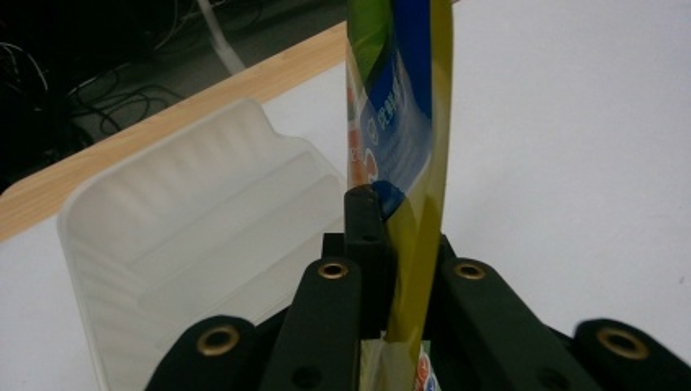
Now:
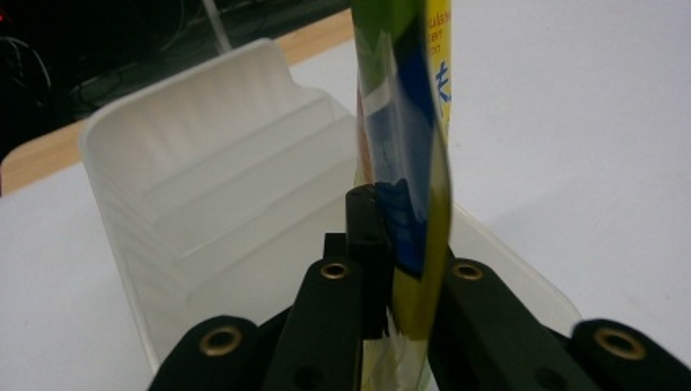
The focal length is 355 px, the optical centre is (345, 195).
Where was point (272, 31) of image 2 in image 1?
[268, 24]
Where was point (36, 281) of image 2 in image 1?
[32, 336]
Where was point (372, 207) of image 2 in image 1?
on the gripper
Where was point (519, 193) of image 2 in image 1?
[505, 237]
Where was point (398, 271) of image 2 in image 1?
on the gripper
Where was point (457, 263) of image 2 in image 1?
on the gripper
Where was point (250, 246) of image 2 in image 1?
[238, 300]
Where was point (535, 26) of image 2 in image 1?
[527, 45]
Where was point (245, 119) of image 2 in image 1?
[228, 173]
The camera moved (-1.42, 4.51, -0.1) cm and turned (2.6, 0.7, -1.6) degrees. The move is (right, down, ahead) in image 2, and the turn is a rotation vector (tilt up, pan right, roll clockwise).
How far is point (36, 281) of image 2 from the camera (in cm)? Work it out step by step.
Match in image 1: (32, 336)
Lens distortion: small
With the camera's turn undone = (32, 336) rotated by (-2.6, -0.7, 1.6) degrees = (14, 348)
Parallax in y = 348 − 281 = 67 px
Pixels from centre = 348 − 195 = 153 px
Depth = (focal length × move down − pixels from centre × move ahead) ÷ parallax = (355 × 4.51 − 153 × (-0.1)) ÷ 67 = (1601.05 − (-15.3)) ÷ 67 = 1616.35 ÷ 67 = 24.1 cm
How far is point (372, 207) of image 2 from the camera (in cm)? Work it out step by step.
Match in image 1: it moves with the camera, so can't triangulate
Estimated depth ≈ 9.9 cm
